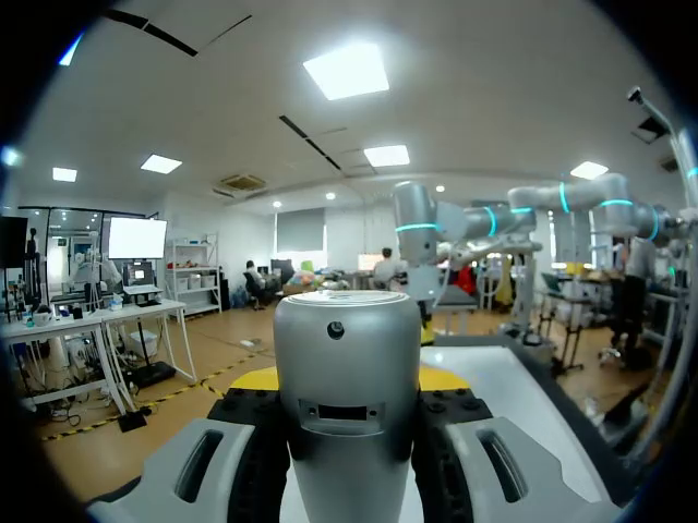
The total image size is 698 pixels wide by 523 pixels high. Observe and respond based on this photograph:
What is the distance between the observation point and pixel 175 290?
324.4 cm

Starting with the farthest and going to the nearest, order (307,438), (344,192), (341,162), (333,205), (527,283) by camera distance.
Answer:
(333,205)
(344,192)
(341,162)
(527,283)
(307,438)

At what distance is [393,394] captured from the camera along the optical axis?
67 millimetres

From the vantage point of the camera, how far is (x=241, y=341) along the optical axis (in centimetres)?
275.1

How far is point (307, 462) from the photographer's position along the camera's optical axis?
2.58 inches

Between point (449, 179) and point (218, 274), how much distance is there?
16.367 ft

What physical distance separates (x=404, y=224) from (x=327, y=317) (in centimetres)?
49.0

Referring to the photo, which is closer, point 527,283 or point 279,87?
point 279,87

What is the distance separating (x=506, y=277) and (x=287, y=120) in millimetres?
4329

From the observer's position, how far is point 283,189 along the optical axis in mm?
4409

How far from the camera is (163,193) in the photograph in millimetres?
3382

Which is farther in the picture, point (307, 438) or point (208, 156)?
point (208, 156)

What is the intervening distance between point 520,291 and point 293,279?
94.35 inches

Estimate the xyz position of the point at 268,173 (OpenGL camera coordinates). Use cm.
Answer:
(-148.4, 166.4, -358.7)

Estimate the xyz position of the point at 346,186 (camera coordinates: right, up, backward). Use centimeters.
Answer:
(-15.3, 159.9, -428.2)

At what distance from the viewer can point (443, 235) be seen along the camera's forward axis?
554 millimetres

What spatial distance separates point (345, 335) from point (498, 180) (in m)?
4.63

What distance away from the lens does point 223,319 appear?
372.1cm

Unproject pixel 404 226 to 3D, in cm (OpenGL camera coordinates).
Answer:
(11.7, 10.1, -52.6)

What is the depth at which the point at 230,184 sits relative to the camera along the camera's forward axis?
12.429 feet

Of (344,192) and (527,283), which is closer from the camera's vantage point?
(527,283)

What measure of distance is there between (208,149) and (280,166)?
49.15 inches

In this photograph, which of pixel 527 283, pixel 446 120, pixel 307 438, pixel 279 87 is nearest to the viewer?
pixel 307 438
